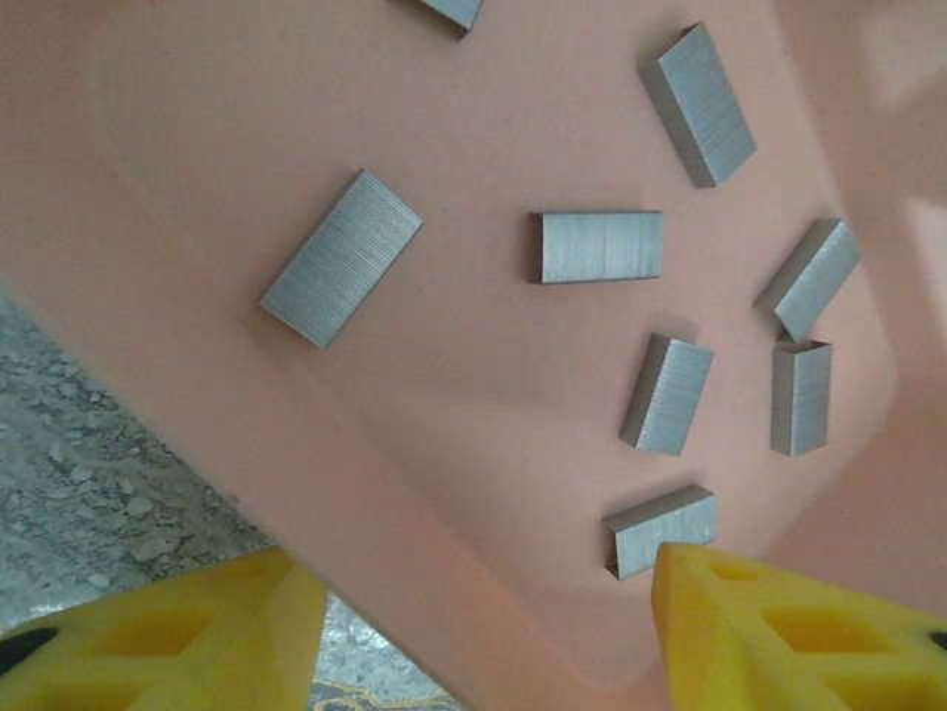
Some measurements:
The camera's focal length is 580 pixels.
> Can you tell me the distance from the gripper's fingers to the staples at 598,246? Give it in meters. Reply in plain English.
The staples at 598,246 sits 0.060 m from the gripper's fingertips.
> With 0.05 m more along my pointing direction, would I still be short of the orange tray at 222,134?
Nope.
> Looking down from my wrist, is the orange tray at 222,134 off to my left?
Yep.
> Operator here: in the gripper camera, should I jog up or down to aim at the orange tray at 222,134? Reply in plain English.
In this camera frame, the fingers aim at the orange tray at 222,134 once they move up.
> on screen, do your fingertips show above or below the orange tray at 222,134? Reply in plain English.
The fingertips appear below the orange tray at 222,134 in the 2D image.
